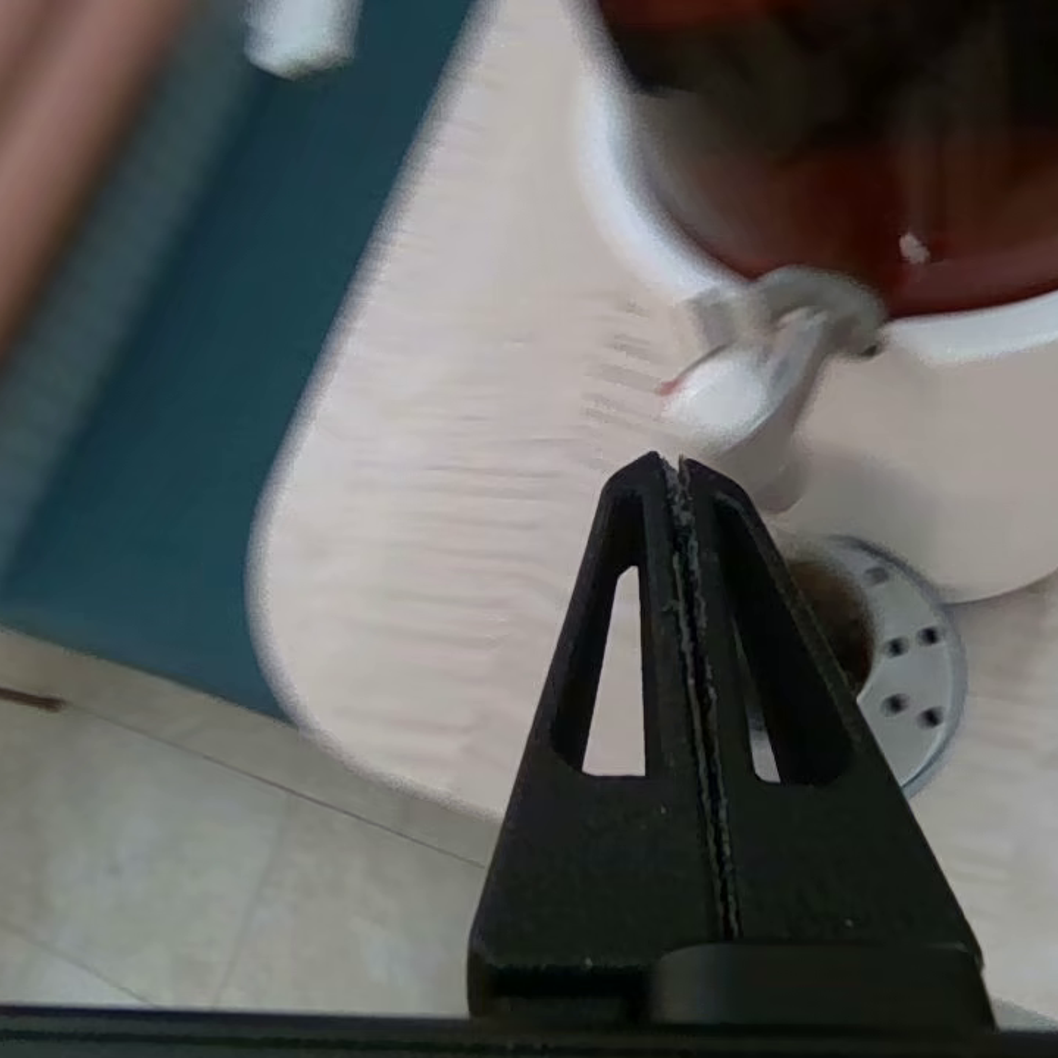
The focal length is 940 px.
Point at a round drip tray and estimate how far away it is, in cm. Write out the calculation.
Position in the image: (876, 607)
Edge pixels: (842, 538), (946, 746)
Size in pixels = √((946 − 842)² + (746 − 538)²) = 233 px
Physical size ≈ 9.7 cm
Distance = focal length × physical size / size in pixels = 940 × 9.7 / 233 = 39.1 cm
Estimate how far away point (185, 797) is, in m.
1.463
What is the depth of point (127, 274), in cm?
117.1
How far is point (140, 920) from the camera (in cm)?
141.6
